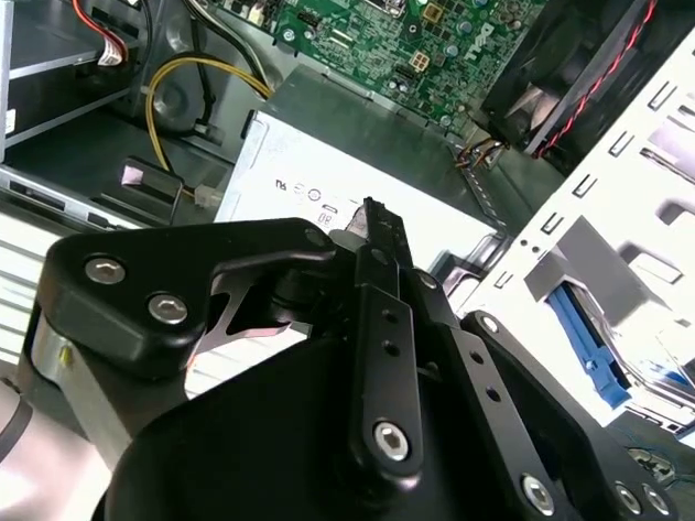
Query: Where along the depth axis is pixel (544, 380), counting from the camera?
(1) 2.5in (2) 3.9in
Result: 2
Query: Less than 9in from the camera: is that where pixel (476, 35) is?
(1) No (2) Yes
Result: 1
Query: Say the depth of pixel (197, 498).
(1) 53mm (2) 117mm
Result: 1
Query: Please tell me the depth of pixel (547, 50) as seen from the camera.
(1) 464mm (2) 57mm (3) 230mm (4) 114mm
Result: 3
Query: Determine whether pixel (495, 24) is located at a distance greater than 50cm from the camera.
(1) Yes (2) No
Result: 2
